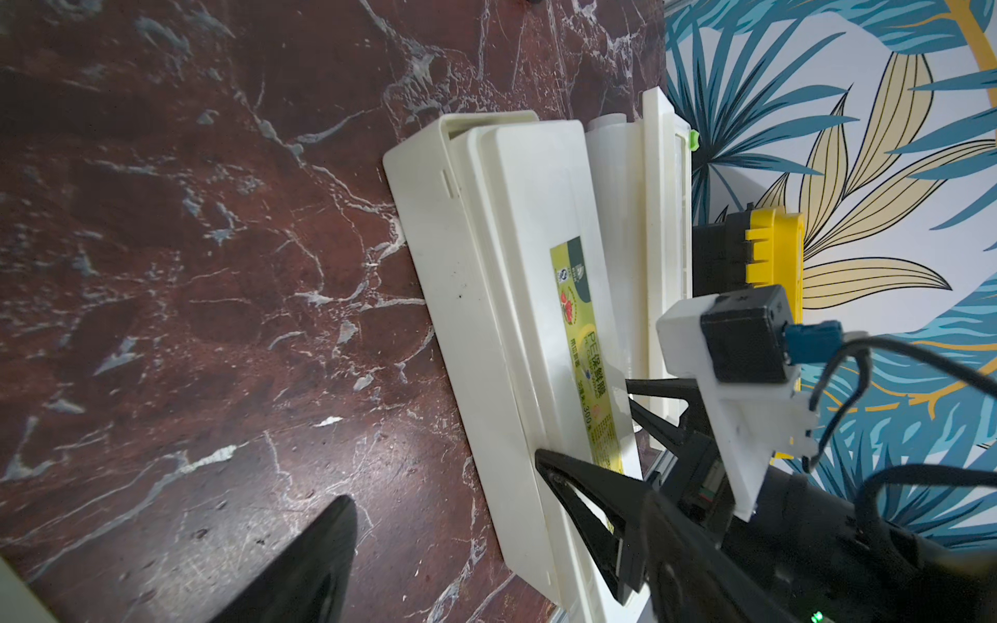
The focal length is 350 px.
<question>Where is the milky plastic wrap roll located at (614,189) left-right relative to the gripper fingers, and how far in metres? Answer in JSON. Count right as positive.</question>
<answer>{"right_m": 0.120}</answer>
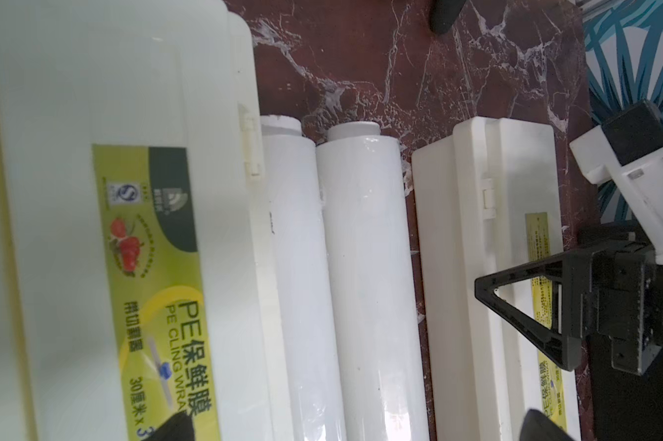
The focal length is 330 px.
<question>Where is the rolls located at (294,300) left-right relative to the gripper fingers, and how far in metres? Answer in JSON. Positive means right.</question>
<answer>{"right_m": -0.036}</answer>
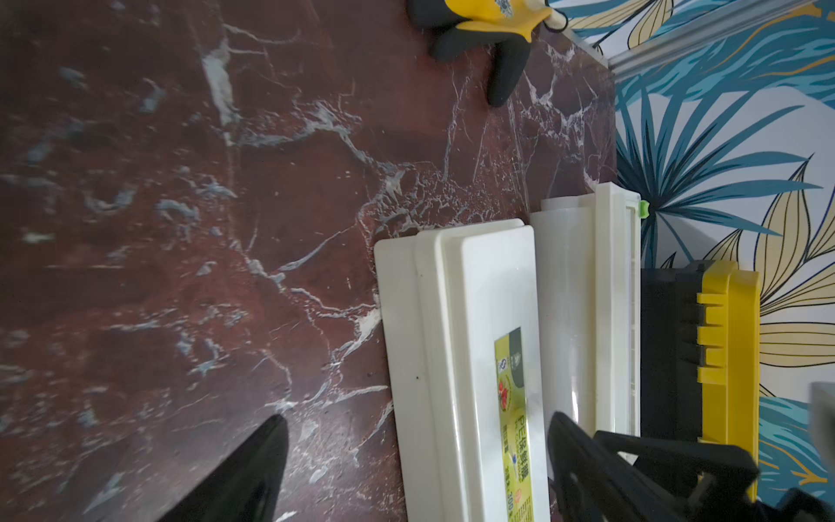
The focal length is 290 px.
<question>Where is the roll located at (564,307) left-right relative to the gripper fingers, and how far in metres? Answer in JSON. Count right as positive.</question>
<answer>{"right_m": 0.167}</answer>
